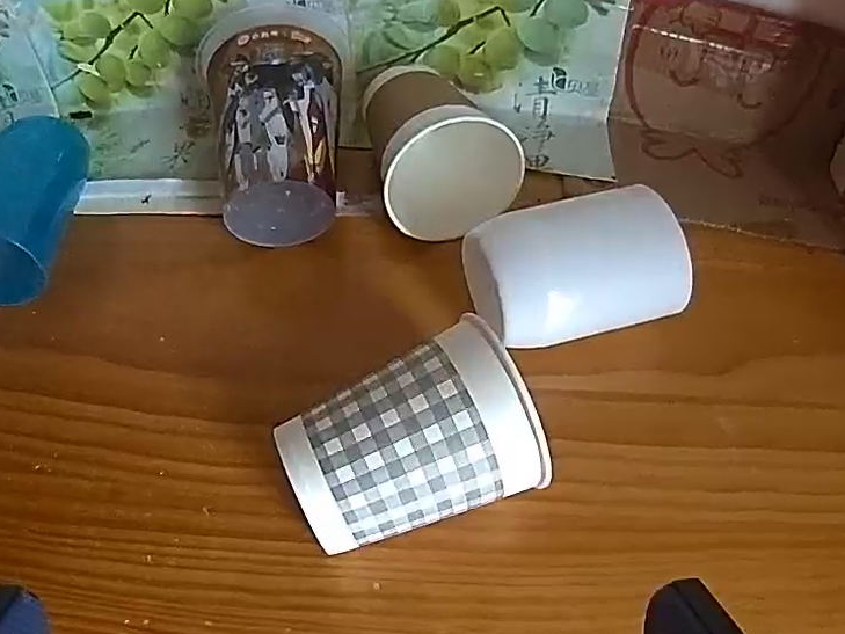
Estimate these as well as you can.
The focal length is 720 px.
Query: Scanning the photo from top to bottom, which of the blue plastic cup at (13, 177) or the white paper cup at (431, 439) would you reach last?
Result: the white paper cup
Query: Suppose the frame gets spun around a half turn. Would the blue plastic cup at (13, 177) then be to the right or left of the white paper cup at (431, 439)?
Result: right
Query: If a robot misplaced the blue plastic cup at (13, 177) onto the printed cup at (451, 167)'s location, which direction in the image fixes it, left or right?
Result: left
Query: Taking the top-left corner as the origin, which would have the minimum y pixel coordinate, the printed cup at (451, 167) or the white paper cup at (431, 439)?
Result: the printed cup
